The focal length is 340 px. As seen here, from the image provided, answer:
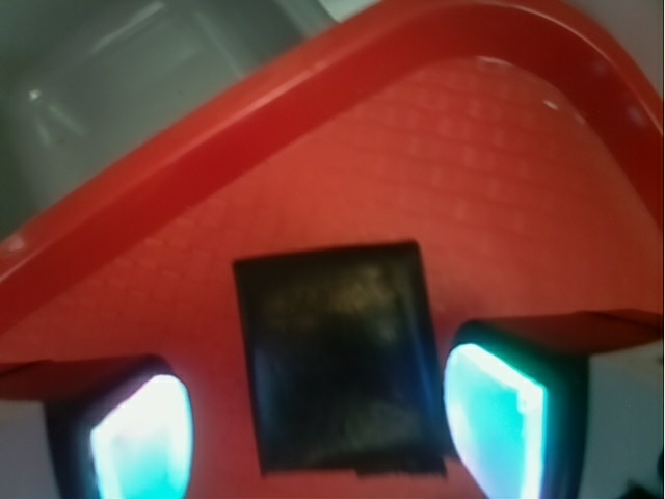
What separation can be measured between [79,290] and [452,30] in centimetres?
13.4

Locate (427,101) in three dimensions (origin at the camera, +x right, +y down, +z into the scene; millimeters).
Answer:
(33, -46, 101)

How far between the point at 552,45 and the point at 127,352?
152 millimetres

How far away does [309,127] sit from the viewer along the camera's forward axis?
100mm

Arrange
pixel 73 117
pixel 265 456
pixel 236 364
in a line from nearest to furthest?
pixel 265 456 → pixel 236 364 → pixel 73 117

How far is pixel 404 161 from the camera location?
99 millimetres

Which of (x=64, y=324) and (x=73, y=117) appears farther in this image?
(x=73, y=117)

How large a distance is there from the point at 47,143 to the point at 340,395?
19.5 cm

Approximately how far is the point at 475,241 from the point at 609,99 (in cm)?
5.9

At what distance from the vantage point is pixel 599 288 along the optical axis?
0.294 ft

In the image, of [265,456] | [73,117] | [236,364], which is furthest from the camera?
[73,117]

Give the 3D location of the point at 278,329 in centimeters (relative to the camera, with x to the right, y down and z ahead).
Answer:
(-0.8, 1.6, 7.2)

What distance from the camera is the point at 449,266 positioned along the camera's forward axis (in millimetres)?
93

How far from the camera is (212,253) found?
0.320 ft

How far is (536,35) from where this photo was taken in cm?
9.3

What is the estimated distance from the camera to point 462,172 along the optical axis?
0.10m

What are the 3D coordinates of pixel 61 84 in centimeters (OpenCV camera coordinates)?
(-13.7, -9.2, 17.2)

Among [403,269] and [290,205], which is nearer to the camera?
[403,269]

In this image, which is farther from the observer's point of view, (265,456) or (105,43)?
(105,43)

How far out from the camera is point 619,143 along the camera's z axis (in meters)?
0.09

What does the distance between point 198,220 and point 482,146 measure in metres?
0.09

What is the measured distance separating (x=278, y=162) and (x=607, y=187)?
0.318 feet

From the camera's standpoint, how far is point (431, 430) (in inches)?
2.68
